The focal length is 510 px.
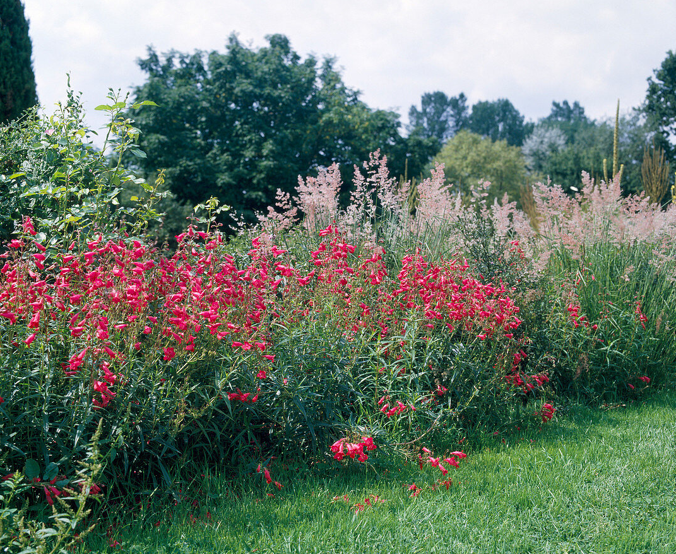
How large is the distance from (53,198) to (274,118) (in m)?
17.1

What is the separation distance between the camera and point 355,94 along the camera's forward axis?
70.5 feet

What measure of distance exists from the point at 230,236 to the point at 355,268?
10.1 feet

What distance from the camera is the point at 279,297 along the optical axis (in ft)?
13.1

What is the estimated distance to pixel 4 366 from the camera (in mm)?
2187

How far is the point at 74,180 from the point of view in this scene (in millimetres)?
4049

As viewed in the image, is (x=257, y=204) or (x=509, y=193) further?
(x=509, y=193)

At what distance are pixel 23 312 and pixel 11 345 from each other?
0.67ft

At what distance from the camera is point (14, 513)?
1935mm

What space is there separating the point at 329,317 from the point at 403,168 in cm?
1891

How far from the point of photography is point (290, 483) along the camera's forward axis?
265cm

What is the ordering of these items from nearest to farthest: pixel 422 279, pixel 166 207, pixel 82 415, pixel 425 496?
pixel 82 415, pixel 425 496, pixel 422 279, pixel 166 207

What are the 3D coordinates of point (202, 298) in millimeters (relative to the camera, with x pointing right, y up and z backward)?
(-702, -113, -2656)

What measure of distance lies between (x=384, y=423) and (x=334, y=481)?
52 centimetres

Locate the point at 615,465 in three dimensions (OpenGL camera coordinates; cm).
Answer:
(160, -109, -298)

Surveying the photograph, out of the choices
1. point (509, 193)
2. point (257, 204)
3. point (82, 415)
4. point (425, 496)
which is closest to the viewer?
point (82, 415)

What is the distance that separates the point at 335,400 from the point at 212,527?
1009mm

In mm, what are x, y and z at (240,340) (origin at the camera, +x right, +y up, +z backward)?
(-498, -325, -2629)

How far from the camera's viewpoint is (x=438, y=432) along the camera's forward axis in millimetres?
3202

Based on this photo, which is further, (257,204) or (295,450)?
(257,204)

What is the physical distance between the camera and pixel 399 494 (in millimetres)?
2548

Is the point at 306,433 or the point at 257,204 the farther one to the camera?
the point at 257,204

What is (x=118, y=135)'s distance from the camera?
3.63m
